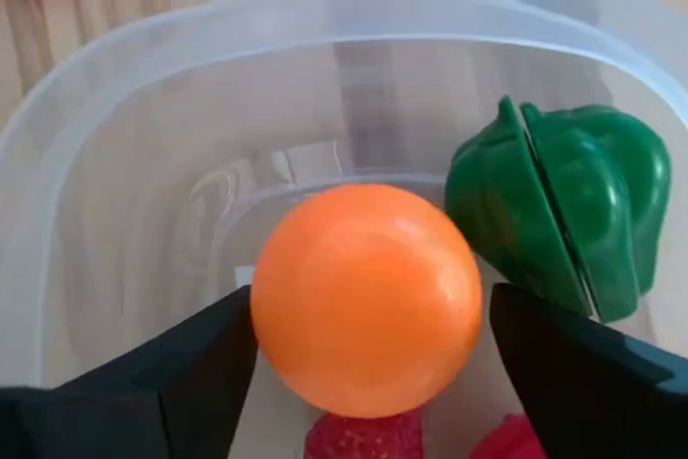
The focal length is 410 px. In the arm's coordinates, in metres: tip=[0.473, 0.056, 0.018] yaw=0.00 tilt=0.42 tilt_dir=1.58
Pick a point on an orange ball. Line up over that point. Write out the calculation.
Orange ball: pixel (365, 300)
Where the gripper would land: (379, 303)
Error right in the image ≈ -0.006 m
Error up in the image ≈ 0.004 m
Image right, in the arm's axes = (cos(yaw), sin(yaw)) = (cos(0.00), sin(0.00)) = (1.000, 0.000)
Image up, in the arm's axes = (-sin(yaw), cos(yaw)) = (0.000, 1.000)
Move = error right × image right + error up × image up = -0.006 × (1.000, 0.000) + 0.004 × (0.000, 1.000) = (-0.006, 0.004) m
Target = tip + move = (0.473, 0.056) + (-0.006, 0.004) = (0.467, 0.060) m
Length of the move = √((-0.006)² + 0.004²) = 0.007 m
Lined up to begin with (within 0.02 m)? 0.007 < 0.02, so yes
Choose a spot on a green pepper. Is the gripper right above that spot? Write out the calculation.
Green pepper: pixel (576, 209)
Where the gripper would land: (379, 303)
Error right in the image ≈ 0.037 m
Error up in the image ≈ 0.022 m
Image right, in the arm's axes = (cos(yaw), sin(yaw)) = (cos(0.00), sin(0.00)) = (1.000, 0.000)
Image up, in the arm's axes = (-sin(yaw), cos(yaw)) = (0.000, 1.000)
Move = error right × image right + error up × image up = 0.037 × (1.000, 0.000) + 0.022 × (0.000, 1.000) = (0.037, 0.022) m
Target = tip + move = (0.473, 0.056) + (0.037, 0.022) = (0.510, 0.078) m
Length of the move = √(0.037² + 0.022²) = 0.043 m
Lined up (within 0.02 m)? 0.043 ≥ 0.02, so no
